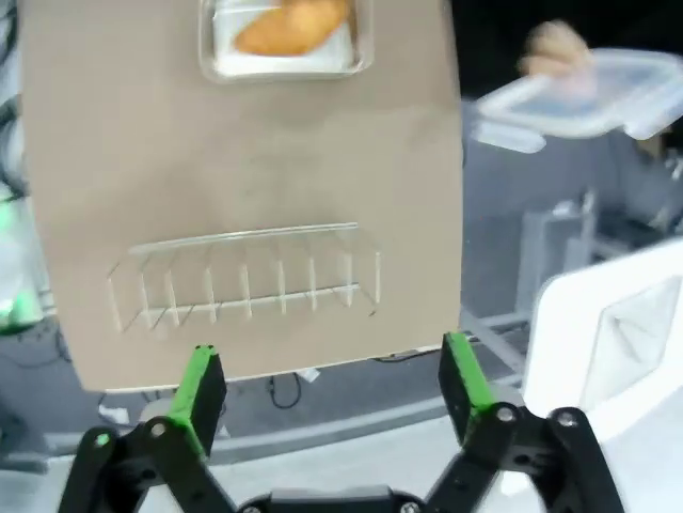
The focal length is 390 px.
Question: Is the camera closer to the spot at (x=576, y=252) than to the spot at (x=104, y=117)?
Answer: nope

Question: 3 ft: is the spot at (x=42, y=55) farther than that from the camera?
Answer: nope

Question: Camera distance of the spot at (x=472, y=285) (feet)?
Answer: 5.4 ft

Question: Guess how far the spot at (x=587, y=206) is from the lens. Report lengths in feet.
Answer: 5.4 ft

